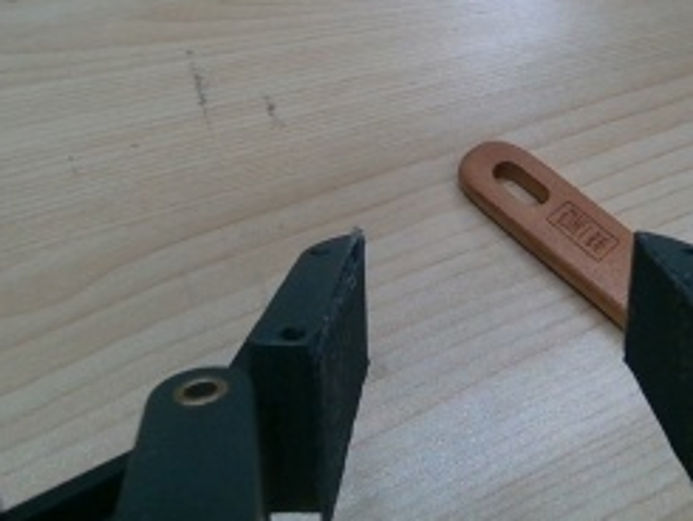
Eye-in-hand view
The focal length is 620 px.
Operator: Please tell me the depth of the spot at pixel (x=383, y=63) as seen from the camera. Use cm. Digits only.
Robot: 22.7
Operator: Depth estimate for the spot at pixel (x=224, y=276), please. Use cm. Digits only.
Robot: 18.1
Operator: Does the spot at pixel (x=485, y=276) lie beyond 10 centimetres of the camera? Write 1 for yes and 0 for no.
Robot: 1
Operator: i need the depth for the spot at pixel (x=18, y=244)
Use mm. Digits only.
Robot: 190
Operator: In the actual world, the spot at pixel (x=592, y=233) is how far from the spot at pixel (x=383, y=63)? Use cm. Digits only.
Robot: 10.3
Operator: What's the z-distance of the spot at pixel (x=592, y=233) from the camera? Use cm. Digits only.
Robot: 17.1
